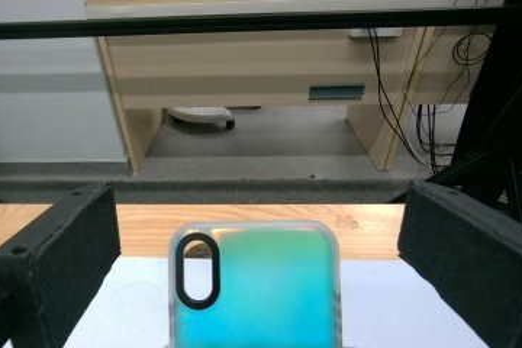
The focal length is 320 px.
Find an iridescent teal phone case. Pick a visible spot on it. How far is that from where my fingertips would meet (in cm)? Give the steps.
Where the fingertips would meet: at (255, 191), depth ≈ 11.2 cm
Iridescent teal phone case: at (268, 308), depth ≈ 13.5 cm
Ahead = object depth - fingertip depth = 13.5 - 11.2 = 2.3 cm
Right of the fingertips ≈ 0.7 cm
Down from the fingertips ≈ 5.1 cm
Total distance = sqrt(ahead^2 + right^2 + down^2) = sqrt(2.3^2 + 0.7^2 + 5.1^2) = 5.6 cm
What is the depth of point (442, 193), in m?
0.084
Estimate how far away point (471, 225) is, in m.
0.071
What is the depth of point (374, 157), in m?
1.531
